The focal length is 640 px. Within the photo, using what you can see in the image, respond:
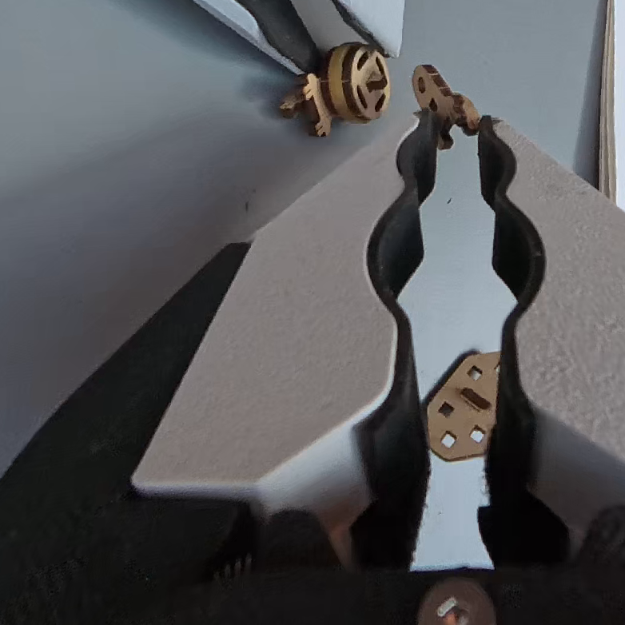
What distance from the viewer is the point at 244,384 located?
8.1cm

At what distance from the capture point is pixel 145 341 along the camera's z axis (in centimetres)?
8.9

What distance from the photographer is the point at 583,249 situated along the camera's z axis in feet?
0.287

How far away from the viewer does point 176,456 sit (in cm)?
7.6

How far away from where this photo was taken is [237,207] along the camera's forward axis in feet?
0.521

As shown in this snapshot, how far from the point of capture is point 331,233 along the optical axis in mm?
99

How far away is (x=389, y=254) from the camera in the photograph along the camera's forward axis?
0.099 metres

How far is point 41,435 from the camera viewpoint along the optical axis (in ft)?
0.268
